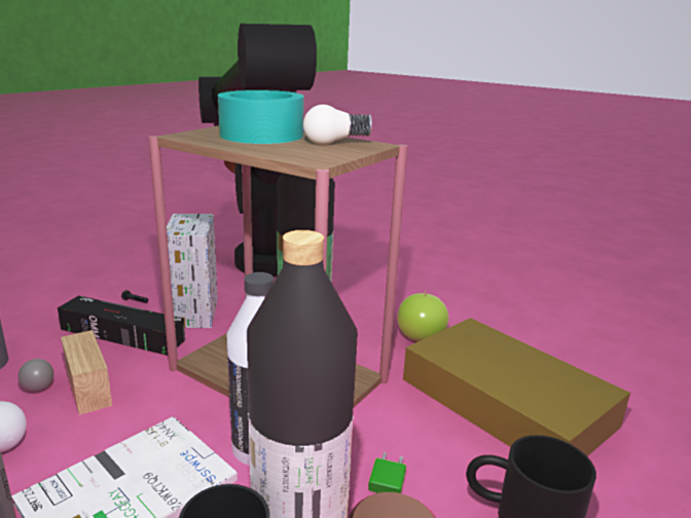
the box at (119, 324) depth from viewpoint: 83.3 cm
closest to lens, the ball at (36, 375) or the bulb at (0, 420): the bulb
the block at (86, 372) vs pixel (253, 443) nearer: pixel (253, 443)
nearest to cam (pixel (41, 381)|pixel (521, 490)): pixel (521, 490)
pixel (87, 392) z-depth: 69.0 cm
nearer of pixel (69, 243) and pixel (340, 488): pixel (340, 488)
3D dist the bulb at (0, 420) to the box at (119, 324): 24.6 cm
